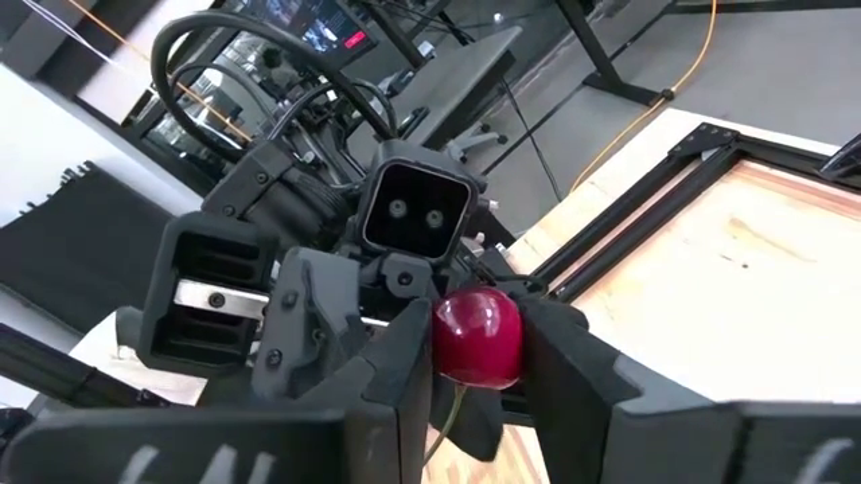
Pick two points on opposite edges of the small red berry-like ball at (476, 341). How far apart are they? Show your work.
Actual size ≈ 2.3 cm
Edge pixels: (473, 384), (480, 286)
Size in the image = √((480 - 473)² + (384 - 286)²) = 98 px
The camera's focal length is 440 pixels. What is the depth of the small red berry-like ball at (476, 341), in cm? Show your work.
Depth = focal length · actual size / size in the image = 440 · 2.3 / 98 = 10.3 cm
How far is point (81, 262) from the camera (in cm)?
255.6
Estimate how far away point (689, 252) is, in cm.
48.5
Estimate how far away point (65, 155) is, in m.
2.794
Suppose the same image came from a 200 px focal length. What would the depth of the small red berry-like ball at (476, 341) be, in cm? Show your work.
Depth = focal length · actual size / size in the image = 200 · 2.3 / 98 = 4.7 cm
